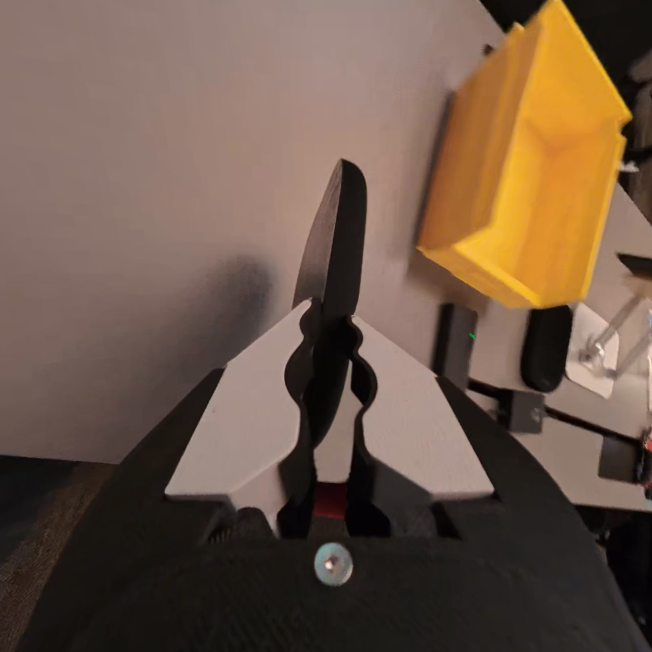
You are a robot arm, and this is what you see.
From the lens, point (271, 403) is about 0.084 meters away.
Between point (335, 272) and point (199, 13), the nearer to the camera turns out to be point (335, 272).
Of point (11, 286) and point (487, 536), the one in front from the camera's view is point (487, 536).
Taking depth into account, point (11, 286) and point (413, 71) are 0.473 meters apart.
Measured from the camera, point (315, 418) is 0.145 meters away.
